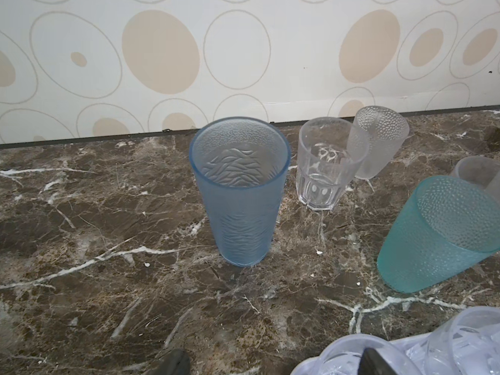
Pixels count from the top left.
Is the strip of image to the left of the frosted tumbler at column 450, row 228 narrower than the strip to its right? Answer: No
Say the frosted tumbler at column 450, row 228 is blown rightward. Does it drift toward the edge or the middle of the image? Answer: The edge
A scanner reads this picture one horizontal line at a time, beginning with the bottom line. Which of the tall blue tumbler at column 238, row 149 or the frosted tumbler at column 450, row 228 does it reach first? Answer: The frosted tumbler
